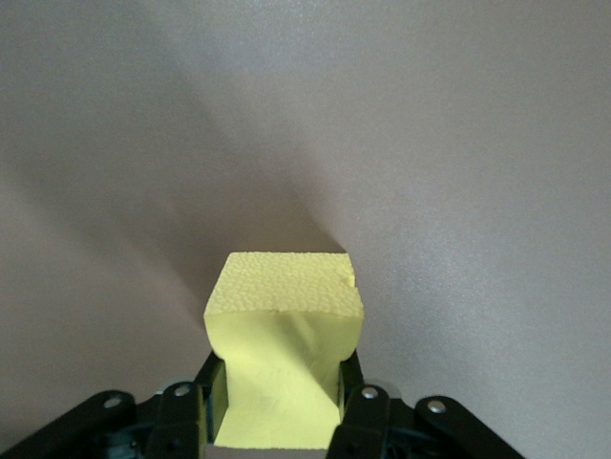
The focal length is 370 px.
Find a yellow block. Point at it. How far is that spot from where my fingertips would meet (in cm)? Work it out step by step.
Where the fingertips would meet: pixel (285, 373), depth ≈ 16.4 cm
Yellow block: pixel (283, 317), depth ≈ 13.1 cm
Forward = object depth − fingertip depth = 13.1 − 16.4 = -3.3 cm
Right of the fingertips ≈ 0.1 cm
Down from the fingertips ≈ -3.2 cm
Distance = √(forward² + right² + down²) = √((-3.3)² + 0.1² + (-3.2)²) = 4.6 cm
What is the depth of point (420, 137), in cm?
17.0
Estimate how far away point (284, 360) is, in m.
0.135
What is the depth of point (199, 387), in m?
0.120
